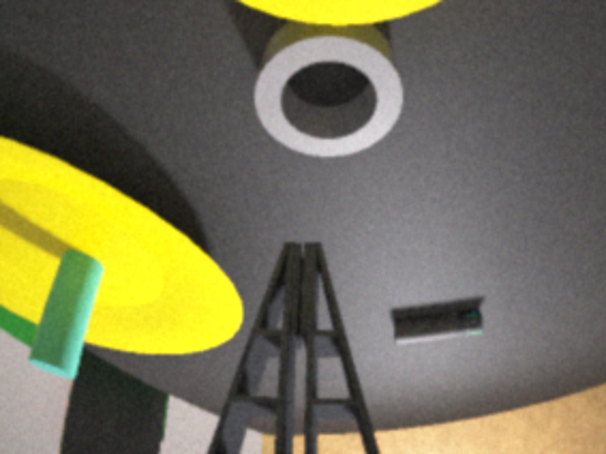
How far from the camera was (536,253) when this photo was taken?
0.238m

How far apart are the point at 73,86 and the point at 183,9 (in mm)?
63

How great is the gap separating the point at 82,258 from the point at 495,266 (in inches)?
10.80

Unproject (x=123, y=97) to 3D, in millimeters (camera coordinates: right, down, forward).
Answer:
(-75, -50, 148)

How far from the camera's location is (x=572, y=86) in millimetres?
133

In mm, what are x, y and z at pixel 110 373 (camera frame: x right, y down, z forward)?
(-859, 677, 1595)

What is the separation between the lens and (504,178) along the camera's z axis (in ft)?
0.590

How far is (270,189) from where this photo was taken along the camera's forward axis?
0.190 m

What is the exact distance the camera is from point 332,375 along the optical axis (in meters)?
0.458

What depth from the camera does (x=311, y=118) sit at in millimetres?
144

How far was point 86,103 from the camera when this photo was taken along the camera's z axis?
15.0cm

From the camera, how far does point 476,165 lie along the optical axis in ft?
0.568

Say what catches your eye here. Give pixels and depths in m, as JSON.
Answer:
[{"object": "battery", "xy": [437, 326], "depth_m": 0.295}, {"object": "plate", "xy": [43, 221], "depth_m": 0.218}, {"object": "cylinder", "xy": [67, 313], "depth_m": 0.218}]

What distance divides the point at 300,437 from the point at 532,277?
3.014 feet
